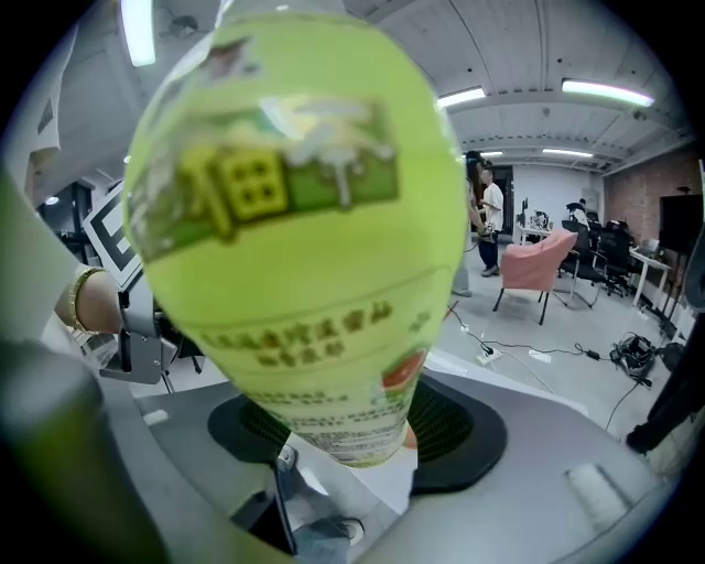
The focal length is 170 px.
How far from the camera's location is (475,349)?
102.0 cm

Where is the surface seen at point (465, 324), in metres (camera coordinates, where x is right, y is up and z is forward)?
(1.006, -0.338, 1.304)

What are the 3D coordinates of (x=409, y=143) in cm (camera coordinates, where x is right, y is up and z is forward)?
(1.8, 4.5, 4.1)

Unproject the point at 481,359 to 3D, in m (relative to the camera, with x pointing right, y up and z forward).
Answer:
(0.857, -0.484, 0.889)

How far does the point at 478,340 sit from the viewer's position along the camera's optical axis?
1088 mm

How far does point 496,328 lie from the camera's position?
1.153 meters

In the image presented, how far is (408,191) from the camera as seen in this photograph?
0.043 metres

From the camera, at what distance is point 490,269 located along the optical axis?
2.153 metres

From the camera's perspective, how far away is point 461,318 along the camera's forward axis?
1.384 metres

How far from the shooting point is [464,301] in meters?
1.652

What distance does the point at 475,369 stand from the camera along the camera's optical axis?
0.463 meters

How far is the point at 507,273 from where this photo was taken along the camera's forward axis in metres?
1.235
